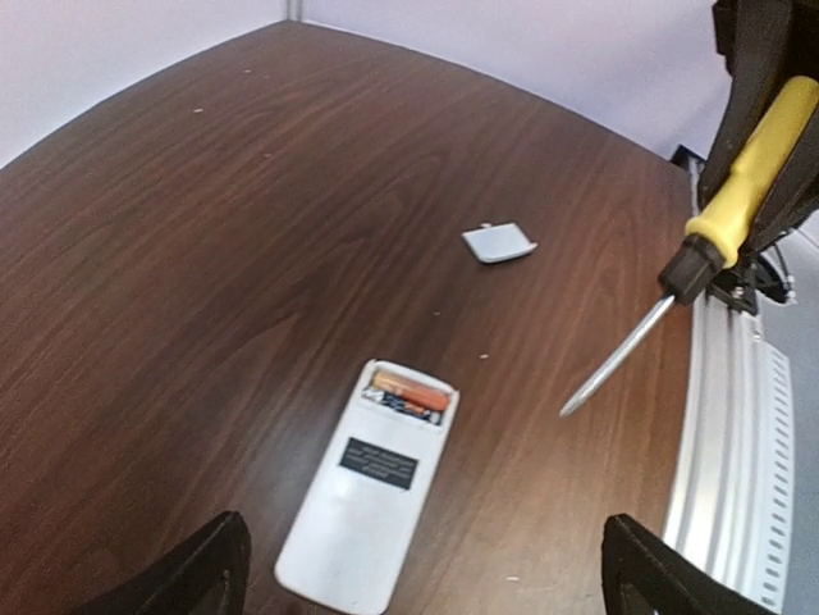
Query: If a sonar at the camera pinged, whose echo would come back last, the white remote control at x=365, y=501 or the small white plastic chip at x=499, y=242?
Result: The small white plastic chip
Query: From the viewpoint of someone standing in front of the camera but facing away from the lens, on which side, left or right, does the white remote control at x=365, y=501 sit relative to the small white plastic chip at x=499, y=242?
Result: Left
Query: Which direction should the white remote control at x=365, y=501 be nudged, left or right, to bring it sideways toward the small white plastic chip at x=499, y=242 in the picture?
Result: Right
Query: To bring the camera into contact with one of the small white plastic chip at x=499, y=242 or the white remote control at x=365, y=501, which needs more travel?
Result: The small white plastic chip
